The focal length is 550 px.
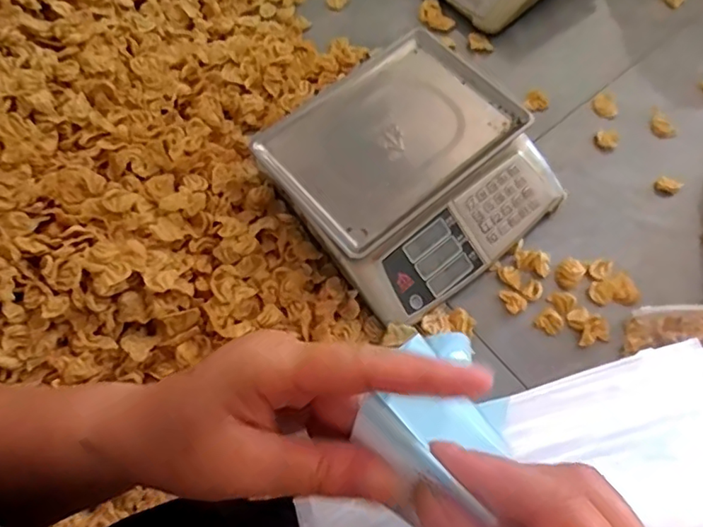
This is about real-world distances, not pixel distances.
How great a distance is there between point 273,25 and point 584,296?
718mm

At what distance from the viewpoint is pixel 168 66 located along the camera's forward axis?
91.9 cm

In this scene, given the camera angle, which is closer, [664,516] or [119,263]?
[664,516]

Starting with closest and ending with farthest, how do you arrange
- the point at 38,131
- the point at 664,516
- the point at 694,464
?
the point at 664,516 < the point at 694,464 < the point at 38,131

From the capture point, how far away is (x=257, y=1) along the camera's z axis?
104.5cm

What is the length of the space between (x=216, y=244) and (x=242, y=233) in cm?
4.4

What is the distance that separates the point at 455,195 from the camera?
0.777 meters

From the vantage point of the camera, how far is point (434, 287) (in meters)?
0.772

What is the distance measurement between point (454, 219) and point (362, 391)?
1.969 feet

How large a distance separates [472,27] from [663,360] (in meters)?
0.766

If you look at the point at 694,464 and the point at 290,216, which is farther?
the point at 290,216

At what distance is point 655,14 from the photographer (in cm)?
100.8

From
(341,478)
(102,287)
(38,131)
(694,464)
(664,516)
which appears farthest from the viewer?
(38,131)

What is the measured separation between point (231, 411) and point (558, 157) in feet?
2.605

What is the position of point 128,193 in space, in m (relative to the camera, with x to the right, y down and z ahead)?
(-0.315, -0.098, 0.782)

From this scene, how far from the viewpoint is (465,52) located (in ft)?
3.251

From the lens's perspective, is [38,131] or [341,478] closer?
[341,478]

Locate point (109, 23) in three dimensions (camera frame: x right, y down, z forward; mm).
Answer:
(-402, -398, 919)

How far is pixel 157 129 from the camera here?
0.854 metres

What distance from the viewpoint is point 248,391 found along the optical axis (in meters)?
0.207

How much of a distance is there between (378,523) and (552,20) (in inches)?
39.46

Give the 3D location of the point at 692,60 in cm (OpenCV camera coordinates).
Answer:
(59.4, -35.4, 96.5)

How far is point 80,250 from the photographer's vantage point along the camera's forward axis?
71.9cm
